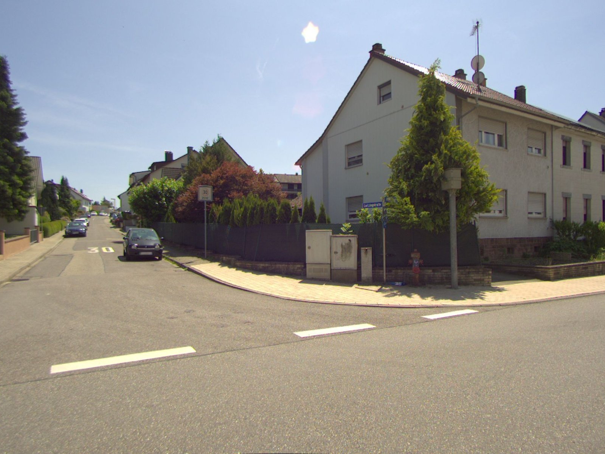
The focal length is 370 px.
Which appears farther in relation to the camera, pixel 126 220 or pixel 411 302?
pixel 126 220

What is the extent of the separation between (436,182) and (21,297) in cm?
1070

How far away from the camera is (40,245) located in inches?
908

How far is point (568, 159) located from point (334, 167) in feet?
43.1

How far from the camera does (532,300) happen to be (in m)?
9.01

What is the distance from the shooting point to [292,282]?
34.6ft

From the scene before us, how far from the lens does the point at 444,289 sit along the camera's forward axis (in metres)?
10.00

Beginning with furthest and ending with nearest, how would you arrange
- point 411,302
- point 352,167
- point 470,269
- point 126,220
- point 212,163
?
point 126,220 → point 212,163 → point 352,167 → point 470,269 → point 411,302

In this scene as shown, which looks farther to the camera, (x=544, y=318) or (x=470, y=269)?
(x=470, y=269)

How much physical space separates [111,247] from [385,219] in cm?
1768

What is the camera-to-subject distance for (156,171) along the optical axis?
51.5 metres

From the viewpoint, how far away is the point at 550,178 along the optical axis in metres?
20.6

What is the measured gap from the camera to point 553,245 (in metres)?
19.0

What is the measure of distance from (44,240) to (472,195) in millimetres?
29021

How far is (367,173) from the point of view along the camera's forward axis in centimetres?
2031

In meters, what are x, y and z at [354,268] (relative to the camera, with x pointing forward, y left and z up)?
(11.32, -1.55, -1.20)

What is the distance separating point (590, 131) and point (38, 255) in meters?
30.8

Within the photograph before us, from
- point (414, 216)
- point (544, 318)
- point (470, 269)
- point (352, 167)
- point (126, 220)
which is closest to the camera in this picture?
point (544, 318)

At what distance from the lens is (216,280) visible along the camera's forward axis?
10.8m

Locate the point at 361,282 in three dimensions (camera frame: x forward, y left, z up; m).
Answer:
(10.75, -1.69, -1.52)

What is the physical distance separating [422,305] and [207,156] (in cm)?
1863

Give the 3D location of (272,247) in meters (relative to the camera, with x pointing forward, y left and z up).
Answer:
(12.87, 1.06, -0.70)

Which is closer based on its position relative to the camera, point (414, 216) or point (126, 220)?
point (414, 216)
